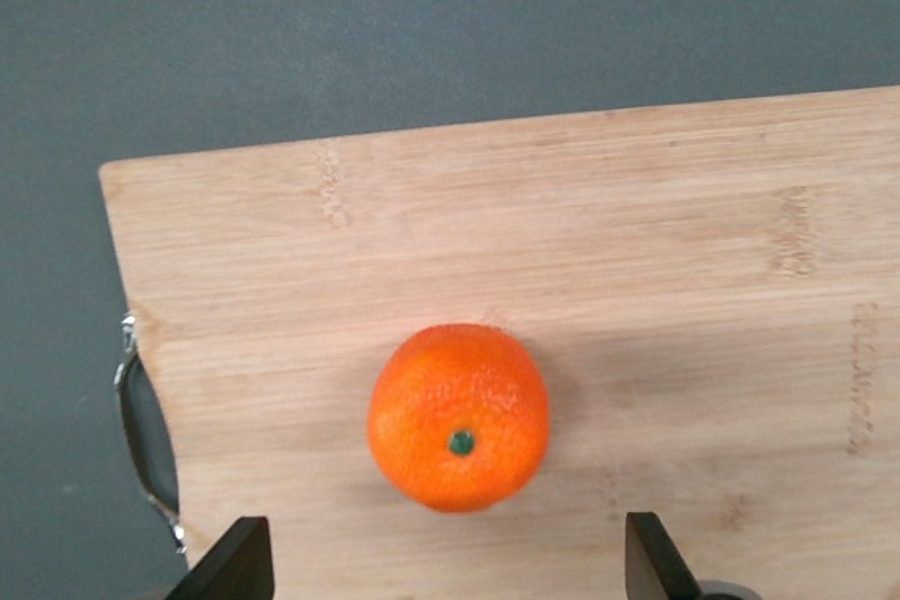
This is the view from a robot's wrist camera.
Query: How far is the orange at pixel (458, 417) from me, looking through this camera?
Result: roughly 8.1 in
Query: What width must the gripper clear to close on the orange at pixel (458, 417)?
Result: roughly 2.5 in
